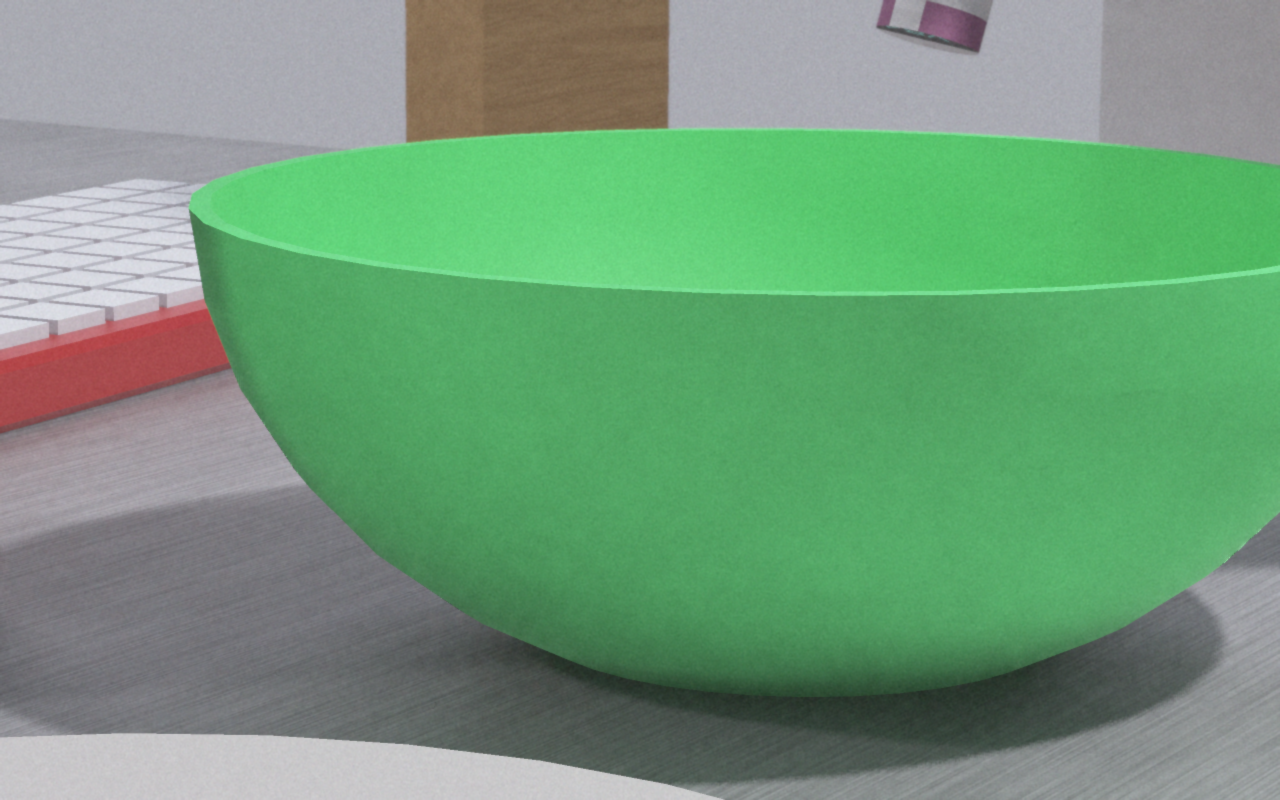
(1) How far from the surface at (1158, 650) is the surface at (476, 698)?
Solution: 104 millimeters
(2) Tell me the distance from the viewpoint to the bowl located at (768, 412).
Solution: 453 millimeters
(3) What's the camera's distance to the surface at (433, 220)?
Solution: 599 millimeters
(4) quick q: the surface at (1158, 650) under 900 millimeters from the cam?
Solution: yes
(5) Which one is more in the foreground, the surface at (485, 131) or the surface at (1263, 54)?
Solution: the surface at (485, 131)
(6) depth of the surface at (476, 698)
Solution: 507 millimeters
(7) If I'm looking through this camera, how far away is the surface at (488, 66)?
Solution: 3370 millimeters
(8) Depth of the surface at (914, 419) from the viewer?
Solution: 453 millimeters
